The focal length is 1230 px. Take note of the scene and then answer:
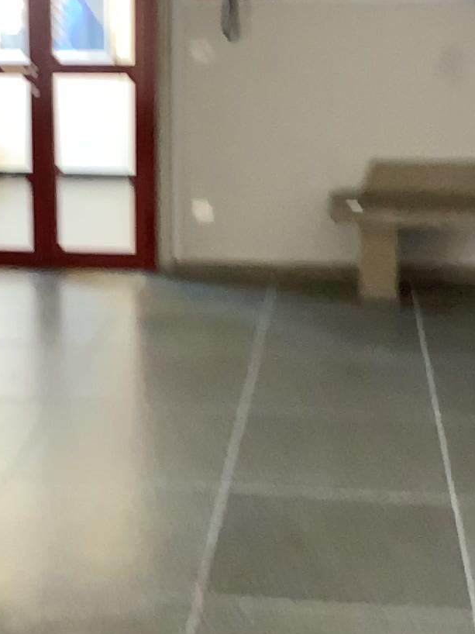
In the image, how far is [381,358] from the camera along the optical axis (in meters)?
4.88

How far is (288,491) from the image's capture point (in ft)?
12.3

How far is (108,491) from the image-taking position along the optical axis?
12.2 ft

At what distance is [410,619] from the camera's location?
10.1 ft

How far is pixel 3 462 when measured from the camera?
393 centimetres
